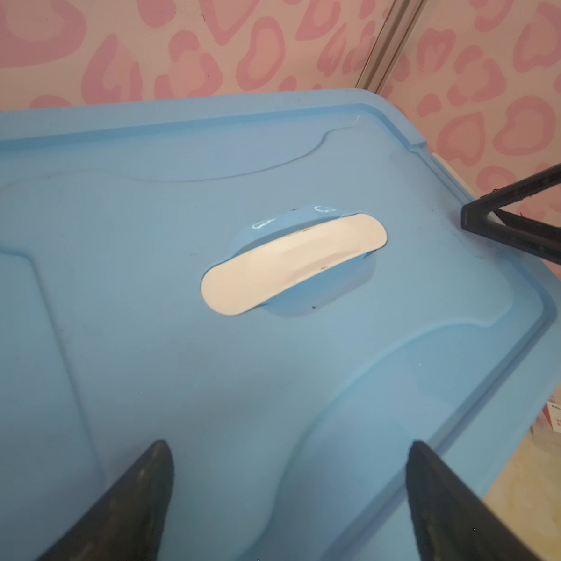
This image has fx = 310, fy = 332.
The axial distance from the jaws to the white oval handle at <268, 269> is 7.2cm.
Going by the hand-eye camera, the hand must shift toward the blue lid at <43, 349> up.
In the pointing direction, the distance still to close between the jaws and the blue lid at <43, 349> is 2.4cm.
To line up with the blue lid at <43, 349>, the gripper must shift left.
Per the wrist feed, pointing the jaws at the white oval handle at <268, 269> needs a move up.
